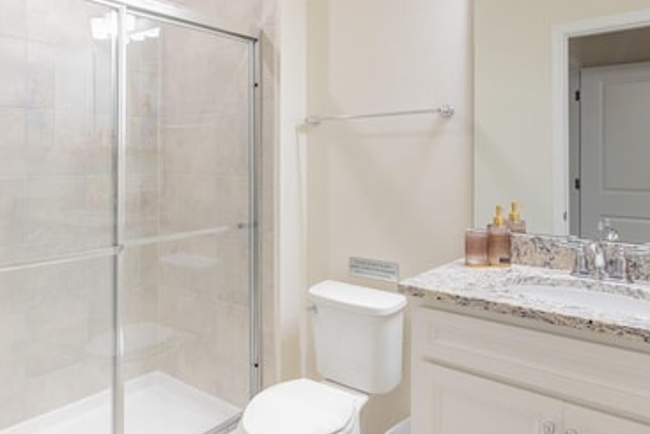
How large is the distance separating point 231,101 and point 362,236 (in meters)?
0.88

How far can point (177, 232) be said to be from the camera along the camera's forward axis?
247 cm

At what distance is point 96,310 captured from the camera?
7.39 feet

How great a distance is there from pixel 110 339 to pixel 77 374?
1.02ft

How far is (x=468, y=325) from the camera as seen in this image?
4.78 ft

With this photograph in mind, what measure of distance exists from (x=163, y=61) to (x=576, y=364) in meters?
1.94

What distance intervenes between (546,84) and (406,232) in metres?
0.74

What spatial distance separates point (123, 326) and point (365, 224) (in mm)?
1175

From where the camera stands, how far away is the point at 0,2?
72.5 inches

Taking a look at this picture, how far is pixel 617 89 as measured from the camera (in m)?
1.72

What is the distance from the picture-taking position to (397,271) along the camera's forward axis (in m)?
2.17

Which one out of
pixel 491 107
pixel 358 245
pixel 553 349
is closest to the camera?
pixel 553 349

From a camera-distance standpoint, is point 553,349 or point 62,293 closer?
point 553,349

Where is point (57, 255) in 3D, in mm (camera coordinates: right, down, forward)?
(-1123, 164, 2033)

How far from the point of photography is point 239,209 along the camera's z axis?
243 cm

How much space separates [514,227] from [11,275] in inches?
81.4

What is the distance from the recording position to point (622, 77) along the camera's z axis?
171cm

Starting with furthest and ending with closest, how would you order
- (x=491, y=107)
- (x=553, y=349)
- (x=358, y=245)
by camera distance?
(x=358, y=245) > (x=491, y=107) > (x=553, y=349)

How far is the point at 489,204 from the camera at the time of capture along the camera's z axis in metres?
1.93

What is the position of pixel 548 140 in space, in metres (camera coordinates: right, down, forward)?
(0.74, -0.27, 1.84)

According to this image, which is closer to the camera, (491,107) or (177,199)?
(491,107)

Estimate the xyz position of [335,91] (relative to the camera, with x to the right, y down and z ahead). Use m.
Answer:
(0.04, -0.57, 2.27)

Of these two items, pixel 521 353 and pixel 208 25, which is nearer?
pixel 521 353
